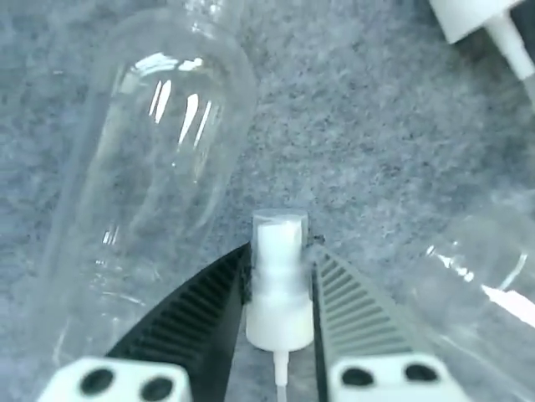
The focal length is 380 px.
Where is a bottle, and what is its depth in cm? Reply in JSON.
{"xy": [171, 102], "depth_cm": 13.6}
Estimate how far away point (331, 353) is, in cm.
8.4
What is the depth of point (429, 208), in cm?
13.9
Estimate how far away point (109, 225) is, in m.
0.15
